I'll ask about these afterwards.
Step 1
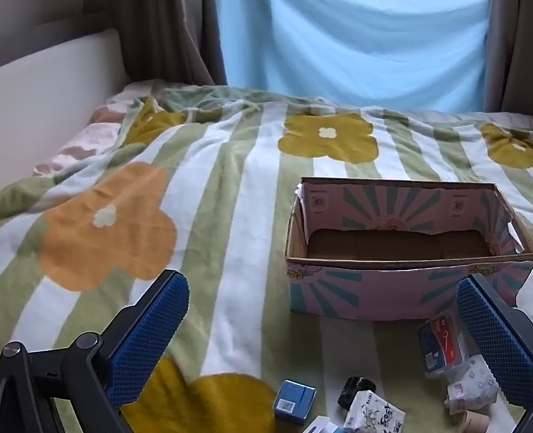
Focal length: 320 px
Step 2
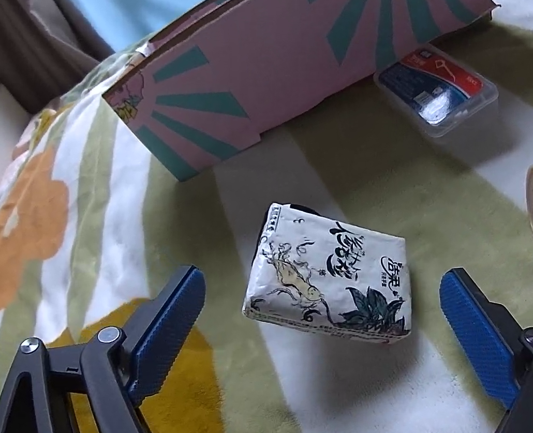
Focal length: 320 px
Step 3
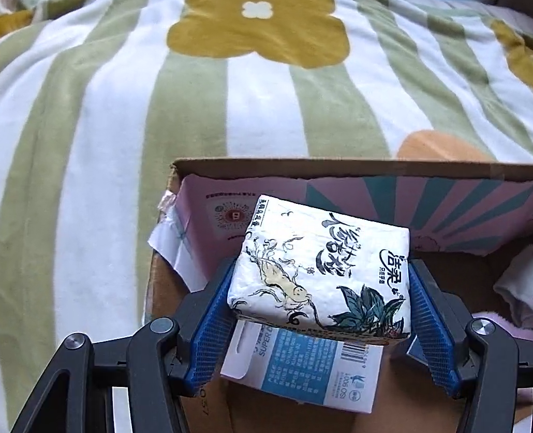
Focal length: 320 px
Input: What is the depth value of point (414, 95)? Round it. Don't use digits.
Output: Thirty-two centimetres
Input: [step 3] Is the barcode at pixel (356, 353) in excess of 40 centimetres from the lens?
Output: No
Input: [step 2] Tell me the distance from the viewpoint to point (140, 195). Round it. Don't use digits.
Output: Twenty-nine centimetres
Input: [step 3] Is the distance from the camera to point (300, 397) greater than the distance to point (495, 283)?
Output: No
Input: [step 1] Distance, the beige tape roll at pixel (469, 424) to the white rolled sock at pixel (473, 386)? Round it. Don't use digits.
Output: Five centimetres
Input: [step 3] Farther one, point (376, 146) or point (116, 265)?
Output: Point (376, 146)
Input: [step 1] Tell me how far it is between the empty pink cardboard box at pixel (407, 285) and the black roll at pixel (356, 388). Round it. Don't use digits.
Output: Thirteen centimetres
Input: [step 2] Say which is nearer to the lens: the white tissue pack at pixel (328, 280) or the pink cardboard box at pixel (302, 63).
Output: The white tissue pack
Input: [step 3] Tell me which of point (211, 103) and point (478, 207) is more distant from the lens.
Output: Point (211, 103)
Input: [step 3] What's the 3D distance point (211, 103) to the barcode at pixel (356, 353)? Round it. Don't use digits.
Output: Twenty-three centimetres
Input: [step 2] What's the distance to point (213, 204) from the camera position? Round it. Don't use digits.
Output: Twenty-three centimetres
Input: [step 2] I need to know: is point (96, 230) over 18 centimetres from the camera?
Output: Yes
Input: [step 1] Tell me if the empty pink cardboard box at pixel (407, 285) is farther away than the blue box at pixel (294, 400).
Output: Yes
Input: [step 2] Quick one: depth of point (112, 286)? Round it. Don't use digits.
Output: Twenty-four centimetres
